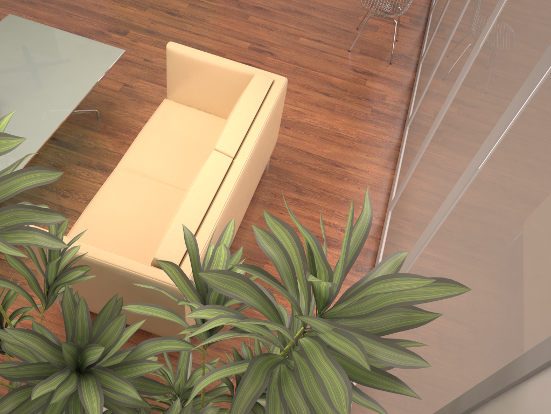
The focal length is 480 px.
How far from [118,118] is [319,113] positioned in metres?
1.73

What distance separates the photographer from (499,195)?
153 cm

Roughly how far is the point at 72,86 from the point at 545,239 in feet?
10.2

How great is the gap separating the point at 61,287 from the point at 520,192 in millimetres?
1617

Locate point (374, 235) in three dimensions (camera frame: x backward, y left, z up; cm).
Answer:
(-359, -75, -21)

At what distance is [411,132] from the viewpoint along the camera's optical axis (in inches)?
155

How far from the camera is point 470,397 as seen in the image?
1191mm

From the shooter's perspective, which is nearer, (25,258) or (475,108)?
(475,108)

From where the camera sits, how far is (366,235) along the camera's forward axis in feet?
3.81

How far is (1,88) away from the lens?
319cm

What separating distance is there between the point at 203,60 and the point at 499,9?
182cm

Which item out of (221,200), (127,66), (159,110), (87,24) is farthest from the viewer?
(87,24)

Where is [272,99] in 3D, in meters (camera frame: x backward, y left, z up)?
(-3.14, 0.02, 0.69)

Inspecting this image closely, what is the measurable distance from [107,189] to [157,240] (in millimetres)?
491

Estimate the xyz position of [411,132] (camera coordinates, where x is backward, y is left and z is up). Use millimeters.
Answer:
(-3901, -1094, 589)

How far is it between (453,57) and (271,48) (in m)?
2.15

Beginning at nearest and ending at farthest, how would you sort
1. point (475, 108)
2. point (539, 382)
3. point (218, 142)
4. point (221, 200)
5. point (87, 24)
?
1. point (539, 382)
2. point (475, 108)
3. point (221, 200)
4. point (218, 142)
5. point (87, 24)

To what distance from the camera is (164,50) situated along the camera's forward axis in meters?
4.64

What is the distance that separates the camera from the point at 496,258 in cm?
137

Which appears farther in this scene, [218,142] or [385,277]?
[218,142]

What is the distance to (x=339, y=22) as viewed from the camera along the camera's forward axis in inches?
212

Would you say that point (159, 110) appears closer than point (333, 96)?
Yes

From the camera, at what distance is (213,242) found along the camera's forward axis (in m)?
2.49
